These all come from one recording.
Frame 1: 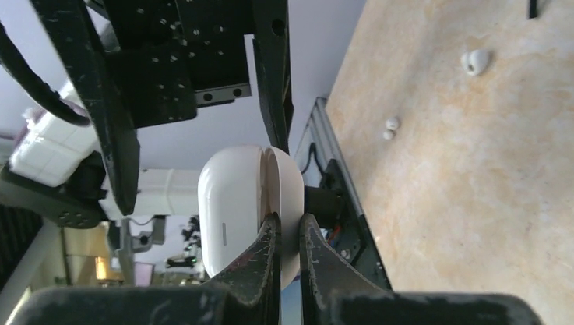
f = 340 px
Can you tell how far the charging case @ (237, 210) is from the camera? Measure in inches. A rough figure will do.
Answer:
6
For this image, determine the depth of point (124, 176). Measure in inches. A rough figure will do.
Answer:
7
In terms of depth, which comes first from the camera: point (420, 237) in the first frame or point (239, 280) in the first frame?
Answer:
point (239, 280) in the first frame
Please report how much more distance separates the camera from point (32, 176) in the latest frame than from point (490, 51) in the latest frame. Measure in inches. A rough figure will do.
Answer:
4
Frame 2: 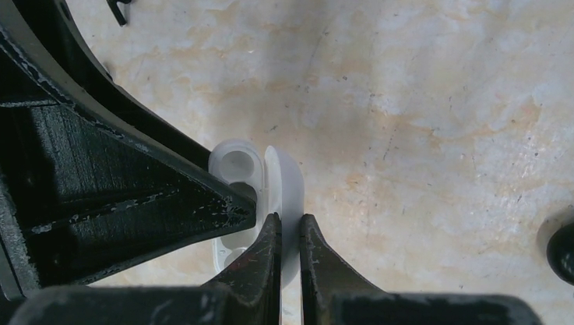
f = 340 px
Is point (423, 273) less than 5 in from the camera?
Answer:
No
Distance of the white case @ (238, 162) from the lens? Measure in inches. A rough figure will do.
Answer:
6
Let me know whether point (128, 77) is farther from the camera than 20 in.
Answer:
No
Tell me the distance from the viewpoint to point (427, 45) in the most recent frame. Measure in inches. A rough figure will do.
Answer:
8
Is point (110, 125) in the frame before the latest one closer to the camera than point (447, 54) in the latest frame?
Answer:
Yes
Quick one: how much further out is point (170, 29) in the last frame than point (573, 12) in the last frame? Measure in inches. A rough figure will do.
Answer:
4
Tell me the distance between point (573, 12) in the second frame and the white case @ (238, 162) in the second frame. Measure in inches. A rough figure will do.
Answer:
8
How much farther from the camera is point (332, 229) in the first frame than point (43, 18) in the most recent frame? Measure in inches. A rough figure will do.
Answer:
15
